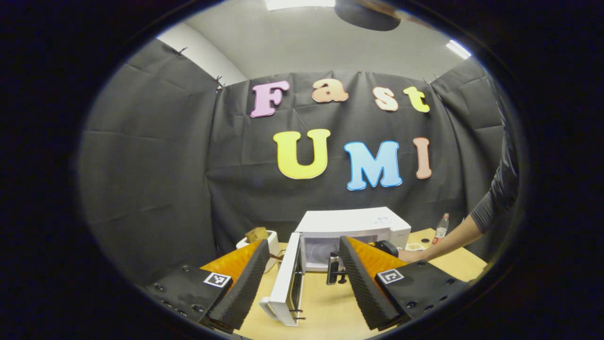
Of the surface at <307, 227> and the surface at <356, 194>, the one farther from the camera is the surface at <356, 194>.
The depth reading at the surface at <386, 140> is 33.9 in.
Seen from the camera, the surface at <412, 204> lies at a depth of 31.8 in.
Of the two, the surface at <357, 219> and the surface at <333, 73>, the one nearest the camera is the surface at <357, 219>.
